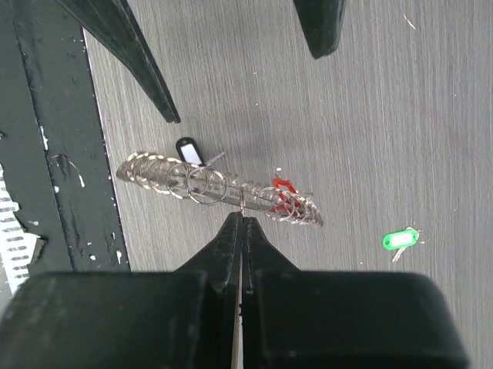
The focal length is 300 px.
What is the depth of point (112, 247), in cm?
34.2
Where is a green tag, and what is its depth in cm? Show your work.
Position in the image: (403, 238)
Edge pixels: (383, 245), (419, 233)
Span in pixels = sqrt((419 - 383)**2 + (245 - 233)**2) = 38 px
Real span ~ 5.2 cm
Distance = focal length * real span / span in pixels = 300 * 5.2 / 38 = 41.1 cm
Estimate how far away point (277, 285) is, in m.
0.03
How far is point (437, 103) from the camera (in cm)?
38.5
